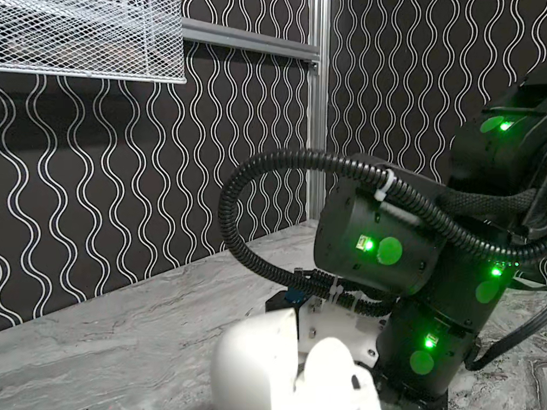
> From the camera's point of view, is point <361, 50> more than 2 metres away?
1) No
2) Yes
1
> From the camera's point of view, is point <84, 345> more than 0.23 metres away?
1) Yes
2) No
1
> From the camera's point of view, is the white earbud at <334, 368> more than 0.036 metres away?
1) No
2) Yes
2
> From the camera's point of view, is point <427, 332> more than 0.4 metres away?
1) No
2) Yes
1
> From the camera's point of view, is point <172, 46> more than 0.9 metres away?
1) Yes
2) No
2
> From the camera's point of view, is point <15, 254> more than 0.4 metres away?
1) Yes
2) No
1
> Guess how far point <341, 41> is from the lens.
1) 0.538 metres
2) 0.898 metres
2
> Estimate how far from the lens point <368, 18> is.
1) 3.270 metres
2) 1.311 metres
3) 2.071 metres
4) 0.830 metres
4
